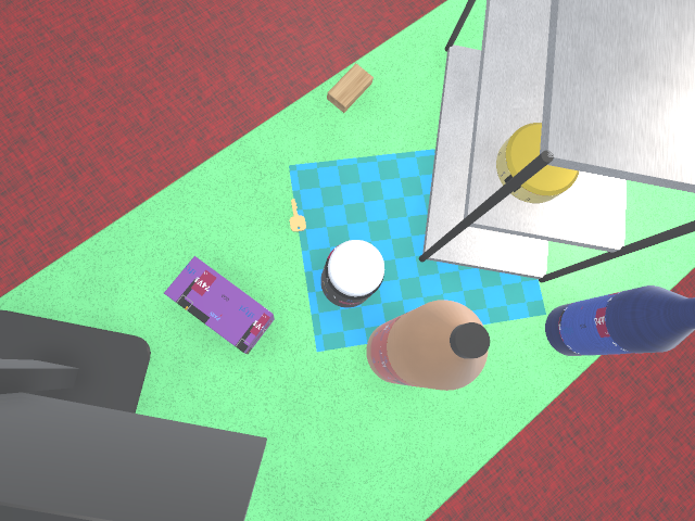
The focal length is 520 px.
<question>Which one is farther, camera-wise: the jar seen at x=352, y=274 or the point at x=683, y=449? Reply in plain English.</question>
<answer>Of the jar seen at x=352, y=274 and the point at x=683, y=449, the more distant from the viewpoint is the point at x=683, y=449.</answer>
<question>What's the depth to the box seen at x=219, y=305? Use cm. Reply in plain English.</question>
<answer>The picture puts the box seen at x=219, y=305 at a depth of 65.1 cm.</answer>
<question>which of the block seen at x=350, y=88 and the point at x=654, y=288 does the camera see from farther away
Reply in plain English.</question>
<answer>Of the block seen at x=350, y=88 and the point at x=654, y=288, the one sitting further away is the block seen at x=350, y=88.</answer>
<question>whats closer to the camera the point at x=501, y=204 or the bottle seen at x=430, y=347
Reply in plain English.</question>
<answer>From the camera's viewpoint, the closer of the point at x=501, y=204 and the bottle seen at x=430, y=347 is the bottle seen at x=430, y=347.</answer>
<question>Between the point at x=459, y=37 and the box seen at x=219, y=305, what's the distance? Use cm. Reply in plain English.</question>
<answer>The vector from the point at x=459, y=37 to the box seen at x=219, y=305 has a length of 58.0 cm.</answer>
